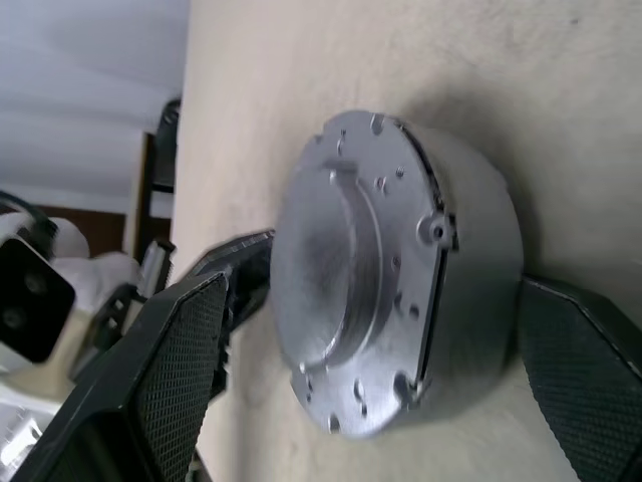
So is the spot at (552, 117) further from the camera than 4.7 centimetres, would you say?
Yes
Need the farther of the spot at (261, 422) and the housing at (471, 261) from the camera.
Ranking the spot at (261, 422) and the housing at (471, 261) by depth, the farther comes out as the spot at (261, 422).
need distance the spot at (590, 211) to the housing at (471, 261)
distance from the spot at (590, 211) to the housing at (471, 261) is roughly 2.9 centimetres
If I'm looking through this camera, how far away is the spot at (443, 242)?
Looking through the camera, the spot at (443, 242) is about 7.9 centimetres away.
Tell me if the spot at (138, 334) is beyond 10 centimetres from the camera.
No
